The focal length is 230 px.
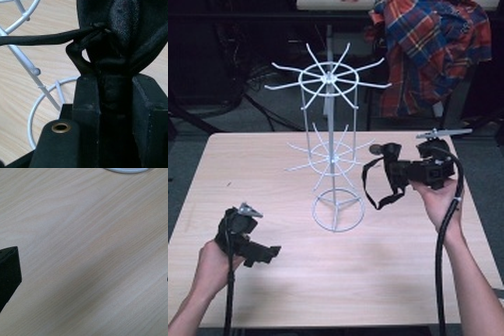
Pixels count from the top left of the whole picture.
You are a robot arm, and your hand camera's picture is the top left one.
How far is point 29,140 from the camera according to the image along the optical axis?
333 mm

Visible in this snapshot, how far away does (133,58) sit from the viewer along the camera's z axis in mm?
95

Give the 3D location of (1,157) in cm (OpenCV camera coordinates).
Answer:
(-11.6, 10.4, 33.3)

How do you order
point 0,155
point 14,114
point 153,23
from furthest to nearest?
1. point 14,114
2. point 0,155
3. point 153,23

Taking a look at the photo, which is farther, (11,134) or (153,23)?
(11,134)

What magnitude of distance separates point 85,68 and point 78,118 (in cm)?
3.3

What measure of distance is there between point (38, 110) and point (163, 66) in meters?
0.198

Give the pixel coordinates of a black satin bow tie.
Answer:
(131, 14)

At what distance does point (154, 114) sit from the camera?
7.3 cm

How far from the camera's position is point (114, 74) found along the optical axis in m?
0.096

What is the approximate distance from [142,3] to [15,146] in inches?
11.75

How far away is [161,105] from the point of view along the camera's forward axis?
0.245 ft

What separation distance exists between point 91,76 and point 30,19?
42.2cm

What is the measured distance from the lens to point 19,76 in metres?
0.405

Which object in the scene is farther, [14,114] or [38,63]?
[38,63]

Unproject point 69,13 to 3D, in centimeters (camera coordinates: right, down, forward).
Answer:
(-2.8, -14.2, 46.0)

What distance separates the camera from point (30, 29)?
46.7 cm

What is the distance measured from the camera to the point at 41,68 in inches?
15.78
